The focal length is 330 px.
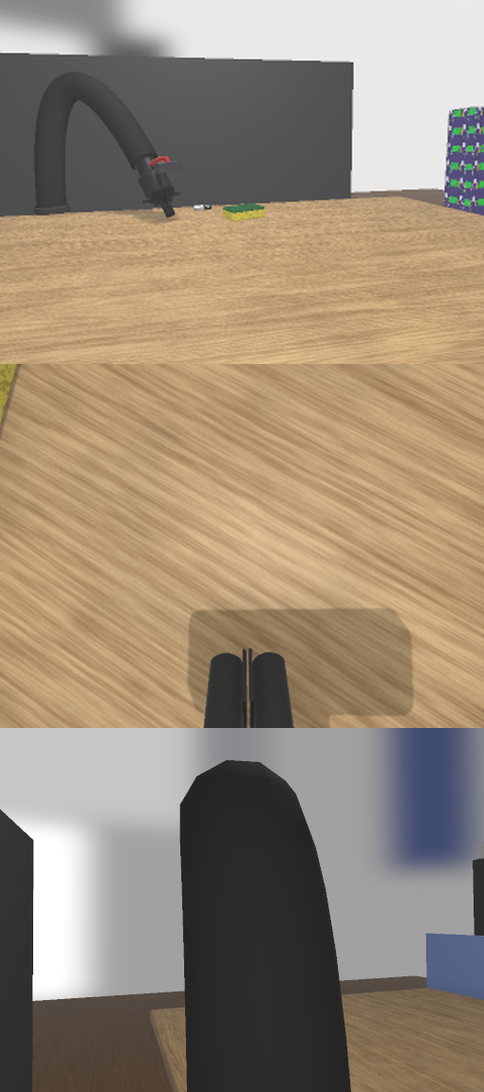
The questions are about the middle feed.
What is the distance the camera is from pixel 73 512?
130 mm

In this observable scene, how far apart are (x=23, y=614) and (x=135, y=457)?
2.92 inches

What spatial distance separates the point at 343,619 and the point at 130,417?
11.3cm

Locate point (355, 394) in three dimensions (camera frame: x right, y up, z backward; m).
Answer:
(0.043, 0.057, -0.126)

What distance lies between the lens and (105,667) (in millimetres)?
119

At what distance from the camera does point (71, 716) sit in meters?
0.118

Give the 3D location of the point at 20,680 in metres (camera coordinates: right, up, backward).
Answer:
(-0.084, -0.051, -0.122)

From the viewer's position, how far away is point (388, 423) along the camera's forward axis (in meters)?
0.123

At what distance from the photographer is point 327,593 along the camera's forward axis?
0.115 metres

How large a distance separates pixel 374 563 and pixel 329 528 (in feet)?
0.067

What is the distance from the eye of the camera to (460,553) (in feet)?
0.369

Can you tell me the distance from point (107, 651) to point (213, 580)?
0.048 m

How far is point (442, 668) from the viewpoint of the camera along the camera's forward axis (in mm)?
107

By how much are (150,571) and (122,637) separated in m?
0.026

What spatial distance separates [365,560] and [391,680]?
0.042 m

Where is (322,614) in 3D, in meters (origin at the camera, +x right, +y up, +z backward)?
(0.029, -0.024, -0.114)

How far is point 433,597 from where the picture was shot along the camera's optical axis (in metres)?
0.111

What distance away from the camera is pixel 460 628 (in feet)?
0.357
